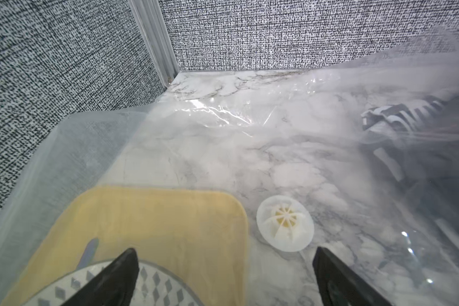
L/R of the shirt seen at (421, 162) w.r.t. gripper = right
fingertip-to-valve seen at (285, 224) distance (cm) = 10.6
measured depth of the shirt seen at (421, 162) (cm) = 20.0
